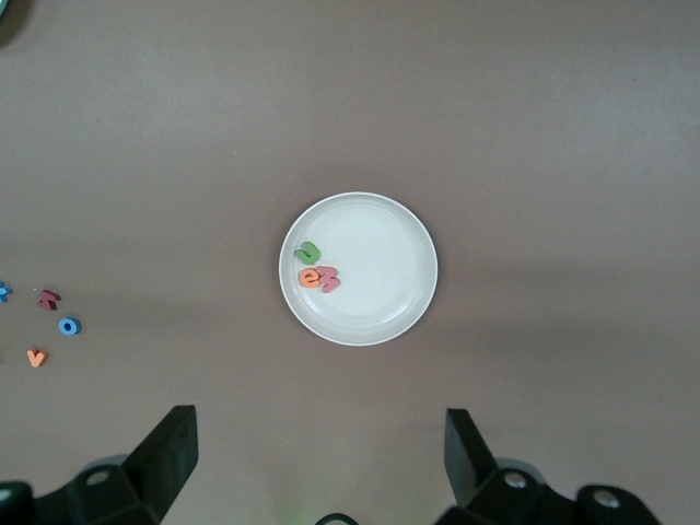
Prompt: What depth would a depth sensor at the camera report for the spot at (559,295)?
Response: 550 mm.

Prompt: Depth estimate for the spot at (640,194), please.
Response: 518 mm.

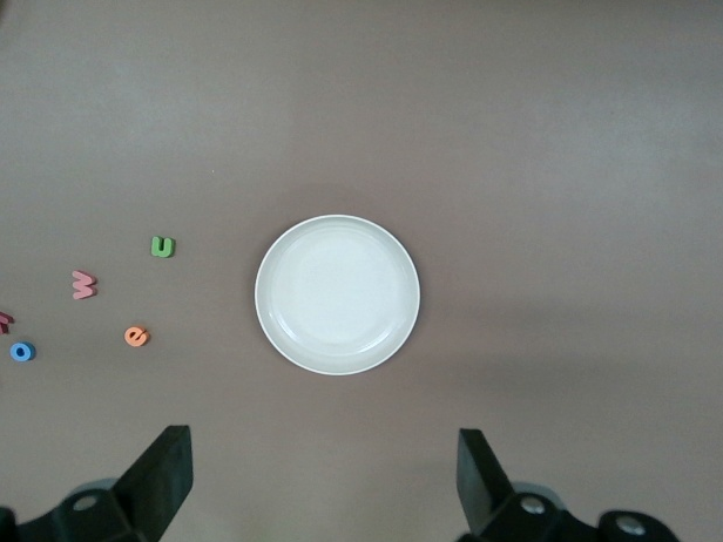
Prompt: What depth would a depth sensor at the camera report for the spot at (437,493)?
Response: 621 mm.

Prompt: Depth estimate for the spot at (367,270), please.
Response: 562 mm.

